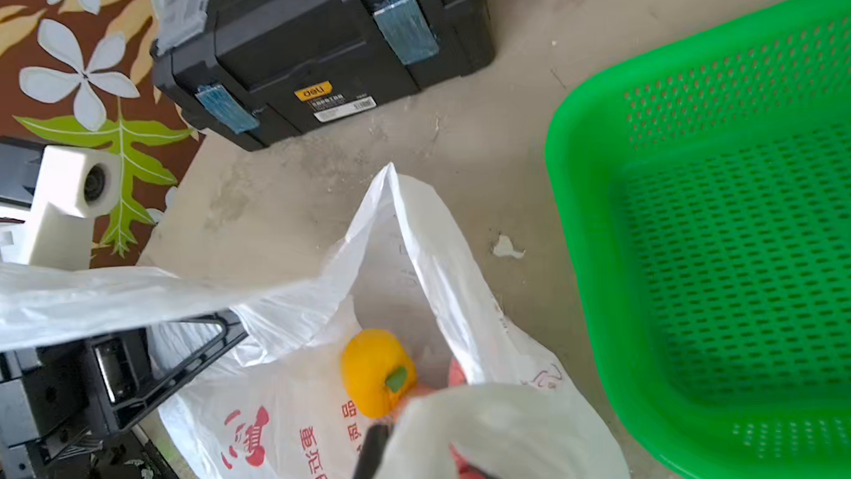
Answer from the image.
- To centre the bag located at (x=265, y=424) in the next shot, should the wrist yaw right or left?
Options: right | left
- left
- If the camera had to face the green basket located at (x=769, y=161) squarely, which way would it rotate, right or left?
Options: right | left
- right
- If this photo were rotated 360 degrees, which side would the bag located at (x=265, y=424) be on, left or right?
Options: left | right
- left
